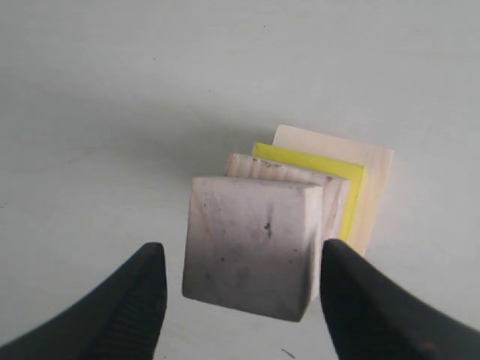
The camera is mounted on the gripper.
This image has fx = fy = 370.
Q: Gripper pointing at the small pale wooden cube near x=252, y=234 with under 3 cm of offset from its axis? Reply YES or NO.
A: YES
